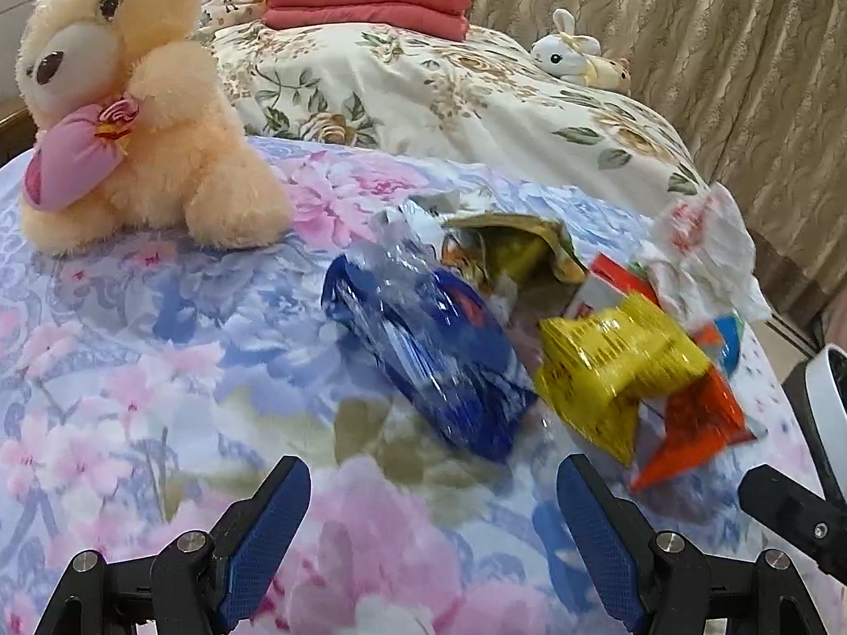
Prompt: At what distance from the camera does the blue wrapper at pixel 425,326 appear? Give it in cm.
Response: ~14.6 centimeters

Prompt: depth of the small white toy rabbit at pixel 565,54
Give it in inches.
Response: ~30.3 inches

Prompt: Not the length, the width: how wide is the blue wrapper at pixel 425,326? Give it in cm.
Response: ~4.6 centimeters

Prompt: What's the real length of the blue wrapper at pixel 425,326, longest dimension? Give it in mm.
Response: ~95 millimeters

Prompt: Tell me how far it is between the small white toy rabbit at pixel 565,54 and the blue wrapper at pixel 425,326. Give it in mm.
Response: ~1017 millimeters

